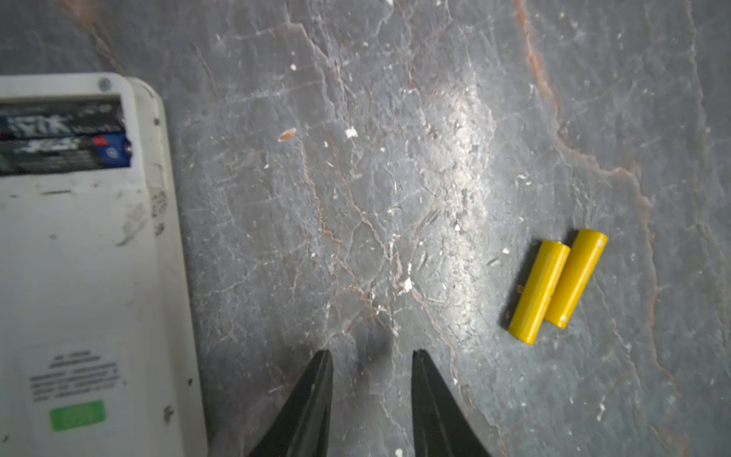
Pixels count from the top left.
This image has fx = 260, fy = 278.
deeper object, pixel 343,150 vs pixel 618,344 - Pixel 618,344.
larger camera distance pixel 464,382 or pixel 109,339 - Pixel 464,382.
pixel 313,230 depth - 10.4 centimeters.
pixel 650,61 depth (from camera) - 12.1 centimeters.
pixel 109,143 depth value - 8.2 centimeters.
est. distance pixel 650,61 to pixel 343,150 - 15.2 centimeters.
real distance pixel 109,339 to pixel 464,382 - 13.6 centimeters.
